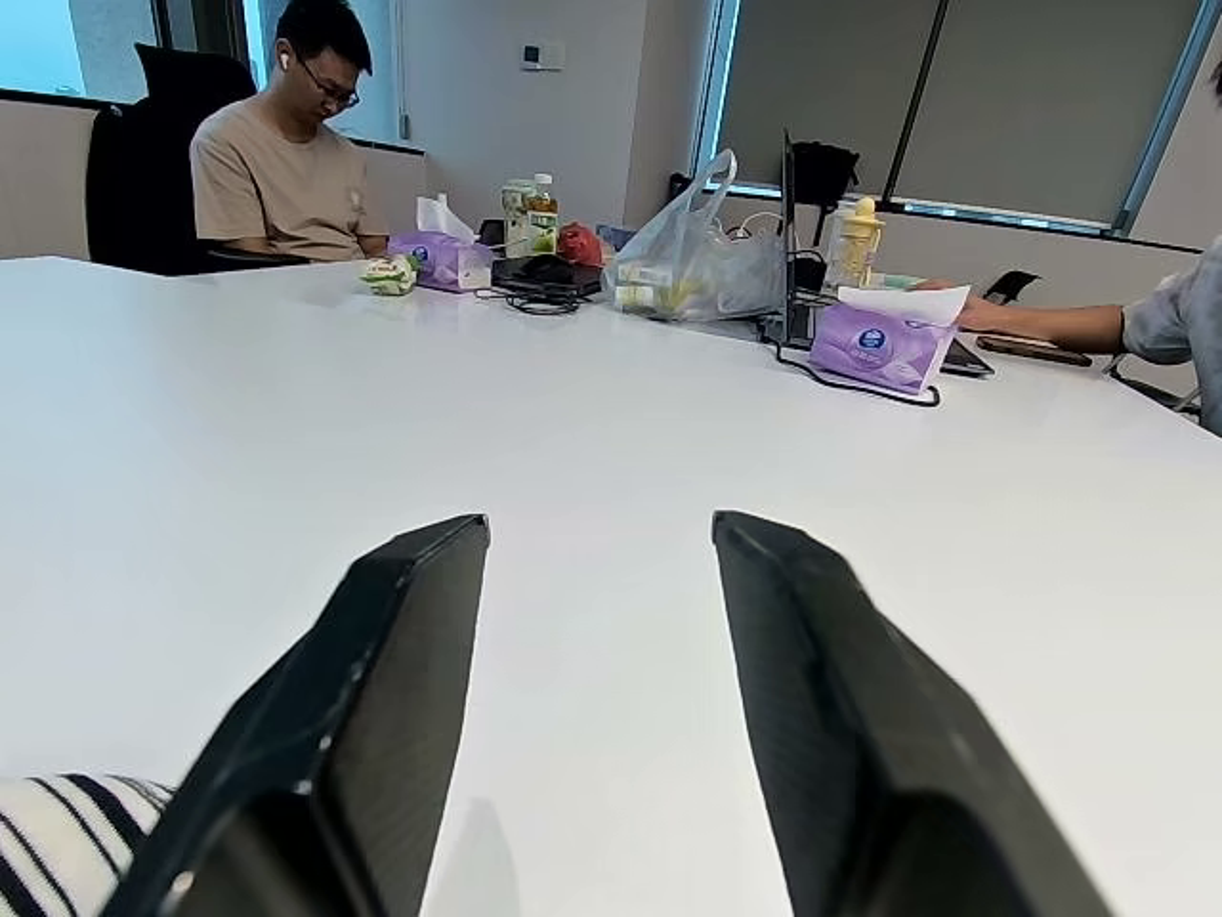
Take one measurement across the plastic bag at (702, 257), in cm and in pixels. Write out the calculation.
Real size ≈ 19.4 cm
Endpoints: (659, 212), (757, 313)
Apparent size = √((757 − 659)² + (313 − 212)²) = 141 px
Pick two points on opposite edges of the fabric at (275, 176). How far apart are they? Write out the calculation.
Real size ≈ 39.7 cm
Endpoints: (192, 161), (368, 194)
Apparent size = √((368 − 192)² + (194 − 161)²) = 179 px
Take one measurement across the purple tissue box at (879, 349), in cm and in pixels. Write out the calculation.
Real size ≈ 7.2 cm
Endpoints: (872, 383), (887, 314)
Apparent size = √((887 − 872)² + (383 − 314)²) = 71 px
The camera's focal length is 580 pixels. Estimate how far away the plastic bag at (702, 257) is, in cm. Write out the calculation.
Depth = focal length × real size / apparent size = 580 × 19.4 / 141 = 79.8 cm
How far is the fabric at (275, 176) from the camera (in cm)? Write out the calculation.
Depth = focal length × real size / apparent size = 580 × 39.7 / 179 = 128.6 cm
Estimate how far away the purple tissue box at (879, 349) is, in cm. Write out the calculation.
Depth = focal length × real size / apparent size = 580 × 7.2 / 71 = 58.8 cm
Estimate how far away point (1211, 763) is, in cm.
20.4
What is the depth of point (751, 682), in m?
0.081
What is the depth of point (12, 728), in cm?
17.0
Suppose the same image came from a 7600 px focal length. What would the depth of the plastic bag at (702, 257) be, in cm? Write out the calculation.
Depth = focal length × real size / apparent size = 7600 × 19.4 / 141 = 1045.7 cm
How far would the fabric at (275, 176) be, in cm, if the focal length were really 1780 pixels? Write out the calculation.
Depth = focal length × real size / apparent size = 1780 × 39.7 / 179 = 394.8 cm
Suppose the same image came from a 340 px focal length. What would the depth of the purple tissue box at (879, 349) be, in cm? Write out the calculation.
Depth = focal length × real size / apparent size = 340 × 7.2 / 71 = 34.5 cm
